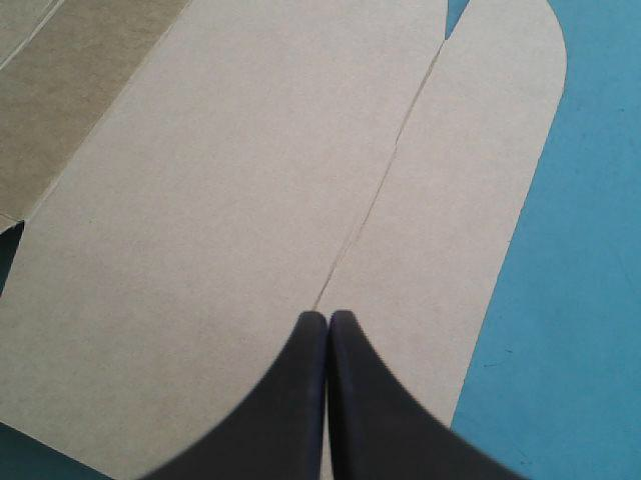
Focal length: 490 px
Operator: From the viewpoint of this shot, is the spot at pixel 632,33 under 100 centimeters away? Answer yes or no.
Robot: yes
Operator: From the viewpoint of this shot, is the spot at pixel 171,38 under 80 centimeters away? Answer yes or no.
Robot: yes
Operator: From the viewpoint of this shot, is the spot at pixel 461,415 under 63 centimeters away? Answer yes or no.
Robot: yes
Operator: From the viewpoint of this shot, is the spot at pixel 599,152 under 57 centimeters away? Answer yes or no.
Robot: yes
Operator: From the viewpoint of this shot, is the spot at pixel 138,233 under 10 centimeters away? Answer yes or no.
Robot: no
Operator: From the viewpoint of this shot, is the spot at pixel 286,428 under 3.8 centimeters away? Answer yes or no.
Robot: no
